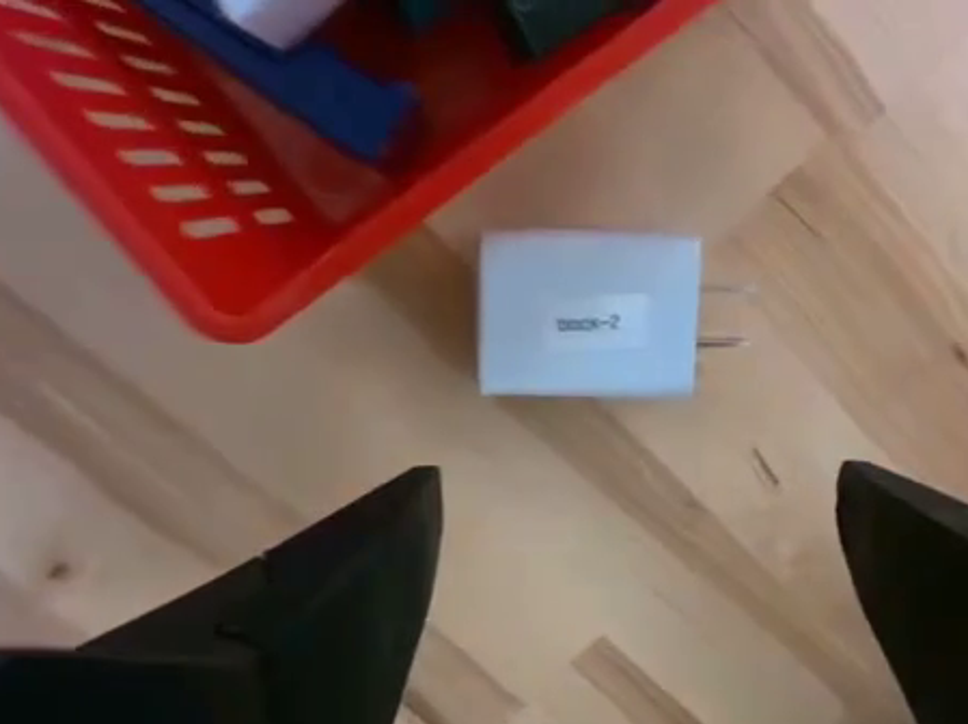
Is the white block at column 589, row 315 on the gripper's right or left side?
Left.
remaining TCP advance to the white block at column 589, row 315 in cm?
Approx. 4.9 centimetres.
Vertically, in the gripper's view, how far is the white block at column 589, row 315 from the jaws' center line in cm?
1.6 centimetres up.
